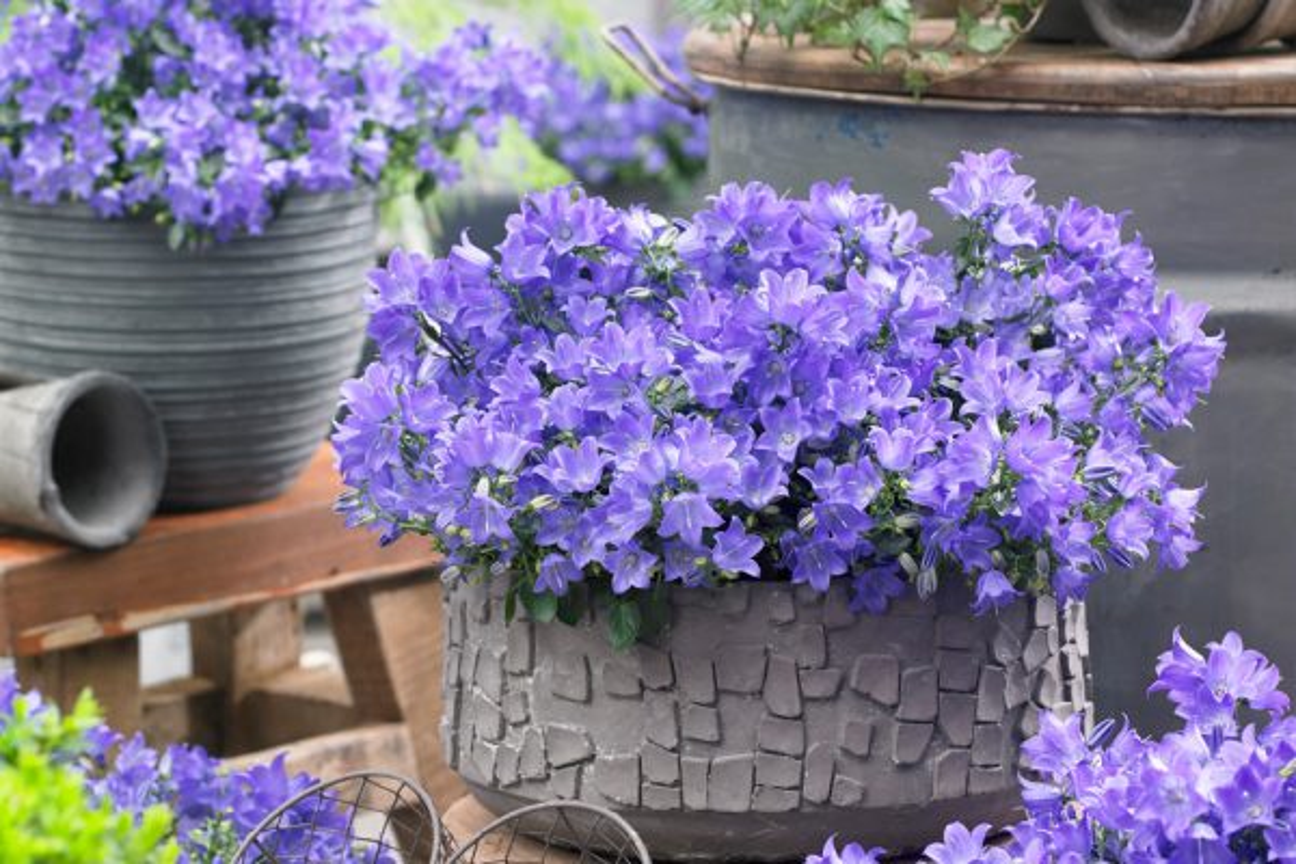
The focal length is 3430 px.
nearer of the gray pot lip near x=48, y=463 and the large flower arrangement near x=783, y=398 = large flower arrangement
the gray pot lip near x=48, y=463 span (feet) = 0.3
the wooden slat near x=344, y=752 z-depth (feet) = 6.9
